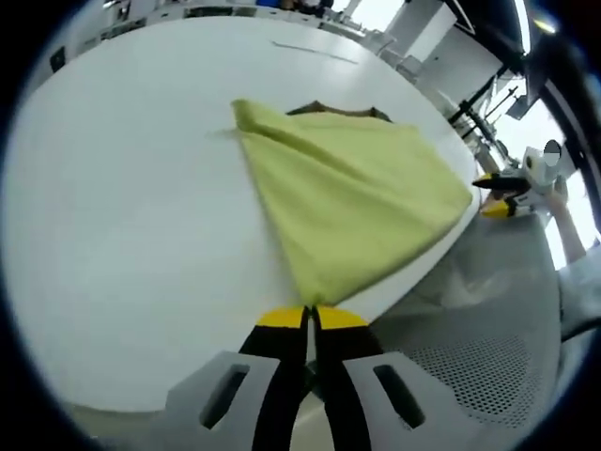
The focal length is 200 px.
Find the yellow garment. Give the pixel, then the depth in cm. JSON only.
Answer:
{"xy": [352, 202], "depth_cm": 18.5}

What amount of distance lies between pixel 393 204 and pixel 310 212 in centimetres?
9.9

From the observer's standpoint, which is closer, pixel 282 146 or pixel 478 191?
pixel 282 146

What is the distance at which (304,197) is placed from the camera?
16.7 centimetres

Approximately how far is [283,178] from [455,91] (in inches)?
206.14

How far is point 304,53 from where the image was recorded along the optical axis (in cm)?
36.9

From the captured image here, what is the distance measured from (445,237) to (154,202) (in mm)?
329

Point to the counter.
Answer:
(122, 216)

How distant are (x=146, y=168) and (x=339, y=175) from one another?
7.19 inches

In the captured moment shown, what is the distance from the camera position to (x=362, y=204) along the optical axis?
0.19m

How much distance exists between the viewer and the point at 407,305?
174 millimetres

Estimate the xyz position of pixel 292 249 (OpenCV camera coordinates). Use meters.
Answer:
(-0.013, 0.019, 0.141)

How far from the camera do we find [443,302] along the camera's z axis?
0.19 metres

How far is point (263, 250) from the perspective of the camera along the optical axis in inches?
5.35

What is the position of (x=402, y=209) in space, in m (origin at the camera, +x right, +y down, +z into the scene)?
(0.102, -0.014, 0.203)

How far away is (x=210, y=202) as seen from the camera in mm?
136

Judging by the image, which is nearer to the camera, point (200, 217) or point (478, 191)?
point (200, 217)

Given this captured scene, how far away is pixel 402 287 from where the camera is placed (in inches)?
6.54

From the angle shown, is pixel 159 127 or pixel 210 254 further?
pixel 159 127
